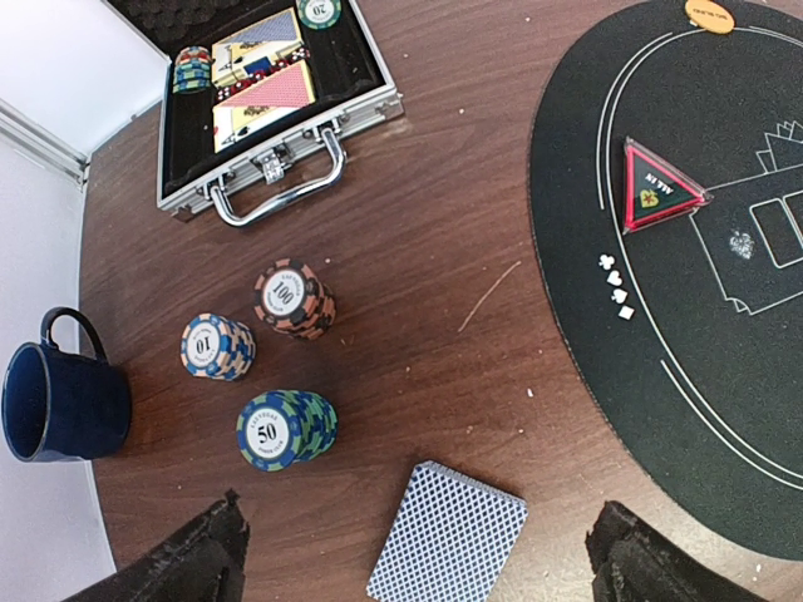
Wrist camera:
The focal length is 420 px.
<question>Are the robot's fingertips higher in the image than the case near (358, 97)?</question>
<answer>No</answer>
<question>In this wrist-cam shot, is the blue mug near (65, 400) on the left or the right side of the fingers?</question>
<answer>Left</answer>
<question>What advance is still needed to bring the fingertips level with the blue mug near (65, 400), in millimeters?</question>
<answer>110 millimeters</answer>
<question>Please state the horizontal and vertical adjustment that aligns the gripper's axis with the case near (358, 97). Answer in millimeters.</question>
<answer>Left by 41 millimeters; up by 114 millimeters</answer>
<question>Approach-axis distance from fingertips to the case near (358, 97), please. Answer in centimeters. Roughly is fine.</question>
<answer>24 centimeters</answer>
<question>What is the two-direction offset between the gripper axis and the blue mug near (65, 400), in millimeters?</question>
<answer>Left by 241 millimeters; down by 59 millimeters</answer>
